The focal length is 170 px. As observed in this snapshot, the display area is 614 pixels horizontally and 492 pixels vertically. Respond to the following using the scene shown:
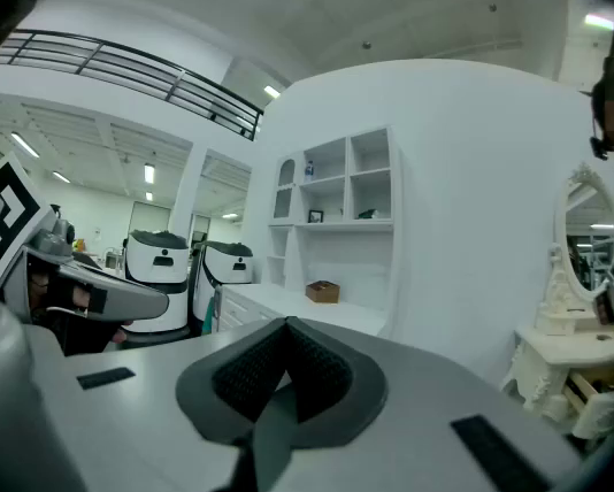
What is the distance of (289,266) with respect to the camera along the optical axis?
1.265 meters

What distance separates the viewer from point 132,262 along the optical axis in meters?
0.943

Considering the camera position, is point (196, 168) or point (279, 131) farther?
point (279, 131)

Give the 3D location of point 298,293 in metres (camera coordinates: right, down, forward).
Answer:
(-0.060, 0.351, 1.261)

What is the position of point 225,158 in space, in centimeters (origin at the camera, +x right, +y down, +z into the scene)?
(-117.9, -129.5, 220.0)

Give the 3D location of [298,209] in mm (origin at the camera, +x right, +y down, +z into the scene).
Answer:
(-64, -276, 1307)

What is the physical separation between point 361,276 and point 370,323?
1.439 ft

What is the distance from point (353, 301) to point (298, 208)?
2.575 feet

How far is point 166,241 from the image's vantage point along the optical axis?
1133 mm

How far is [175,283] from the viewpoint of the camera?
3.917 feet

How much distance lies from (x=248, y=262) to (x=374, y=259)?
126.2cm

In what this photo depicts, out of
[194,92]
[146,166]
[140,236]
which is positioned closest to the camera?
[140,236]

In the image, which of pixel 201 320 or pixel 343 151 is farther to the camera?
pixel 201 320

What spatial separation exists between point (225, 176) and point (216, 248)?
2.096 metres

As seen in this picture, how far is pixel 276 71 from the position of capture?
2561 mm

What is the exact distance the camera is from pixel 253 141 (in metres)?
2.416

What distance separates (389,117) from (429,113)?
0.314 m

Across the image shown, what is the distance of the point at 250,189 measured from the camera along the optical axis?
2.321 m

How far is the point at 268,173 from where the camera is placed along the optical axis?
2.080 meters

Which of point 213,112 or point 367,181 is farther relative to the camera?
point 213,112

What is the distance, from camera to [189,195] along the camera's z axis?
6.066 ft

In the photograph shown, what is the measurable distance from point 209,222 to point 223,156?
3793mm

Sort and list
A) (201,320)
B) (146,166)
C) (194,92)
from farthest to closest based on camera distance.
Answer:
1. (146,166)
2. (194,92)
3. (201,320)
